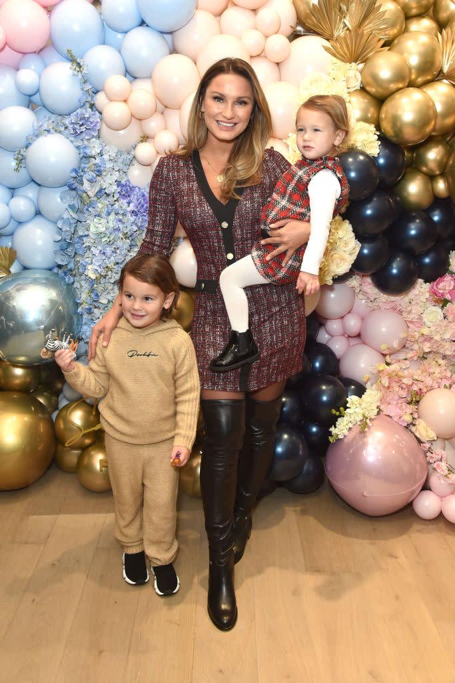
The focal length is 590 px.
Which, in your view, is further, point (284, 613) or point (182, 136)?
point (182, 136)

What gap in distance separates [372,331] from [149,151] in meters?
1.30

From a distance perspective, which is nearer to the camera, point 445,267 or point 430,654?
point 430,654

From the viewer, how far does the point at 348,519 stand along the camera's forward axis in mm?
2529

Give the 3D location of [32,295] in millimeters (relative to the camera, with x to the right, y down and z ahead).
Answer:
(-813, -193, 2461)

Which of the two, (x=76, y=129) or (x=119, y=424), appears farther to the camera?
(x=76, y=129)

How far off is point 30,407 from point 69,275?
24.6 inches

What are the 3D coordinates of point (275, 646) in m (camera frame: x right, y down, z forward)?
(0.16, 0.99, 1.91)

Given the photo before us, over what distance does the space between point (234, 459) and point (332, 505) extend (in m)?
0.83

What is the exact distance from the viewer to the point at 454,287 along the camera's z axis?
2684 mm

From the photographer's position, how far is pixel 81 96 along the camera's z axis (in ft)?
8.22

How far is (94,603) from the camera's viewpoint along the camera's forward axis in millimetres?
2074

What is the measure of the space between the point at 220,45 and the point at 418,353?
160cm

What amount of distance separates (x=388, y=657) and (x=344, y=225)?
1544 mm

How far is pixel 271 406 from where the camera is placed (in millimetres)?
2145

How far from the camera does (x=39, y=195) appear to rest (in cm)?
259

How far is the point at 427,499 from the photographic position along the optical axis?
2523 millimetres

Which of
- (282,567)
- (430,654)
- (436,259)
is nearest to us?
(430,654)

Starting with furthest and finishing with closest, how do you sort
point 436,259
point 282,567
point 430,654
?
point 436,259 → point 282,567 → point 430,654

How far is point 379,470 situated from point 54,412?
62.6 inches

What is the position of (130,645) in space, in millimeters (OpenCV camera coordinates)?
(-315, 985, 1908)

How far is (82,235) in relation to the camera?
2.55 m

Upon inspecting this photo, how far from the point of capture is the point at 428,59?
2.40 metres
